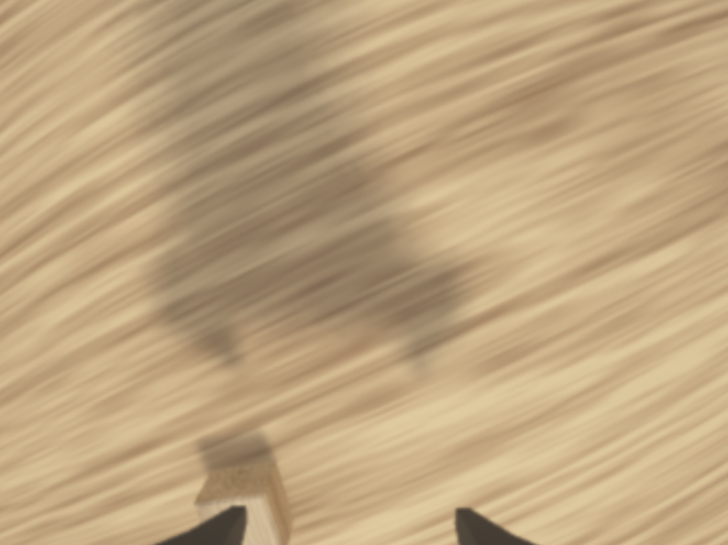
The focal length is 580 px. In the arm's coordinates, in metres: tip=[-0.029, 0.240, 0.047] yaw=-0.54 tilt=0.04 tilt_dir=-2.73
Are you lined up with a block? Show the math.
Block: pixel (260, 502)
Where the gripper would land: (355, 437)
Error right in the picture ~ -0.034 m
Error up in the picture ~ -0.015 m
Picture right, in the arm's axes = (cos(yaw), sin(yaw)) = (cos(-0.54), sin(-0.54)) = (0.858, -0.514)
Picture up, in the arm's axes = (-sin(yaw), cos(yaw)) = (0.514, 0.858)
Move = error right * picture right + error up * picture up = -0.034 * (0.858, -0.514) + (-0.015) * (0.514, 0.858) = (-0.037, 0.005) m
New position = tip + move = (-0.029, 0.240) + (-0.037, 0.005) = (-0.066, 0.245) m
Distance to move = sqrt((-0.037)**2 + 0.005**2) = 0.037 m
Lined up (within 0.02 m)? 0.037 >= 0.02, so no
